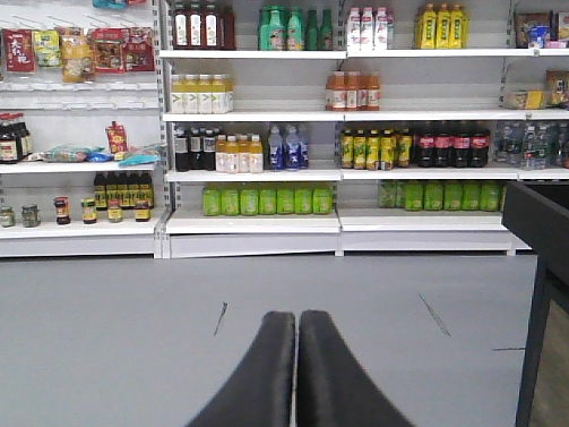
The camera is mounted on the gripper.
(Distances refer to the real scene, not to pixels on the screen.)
straight-line distance the spot at pixel (432, 329) to the spot at pixel (80, 322) = 134cm
the spot at pixel (432, 329) vs the spot at pixel (166, 194) closest = the spot at pixel (432, 329)
the spot at pixel (80, 322) distance from viewpoint = 219cm
viewer distance to the spot at pixel (192, 222) = 291cm
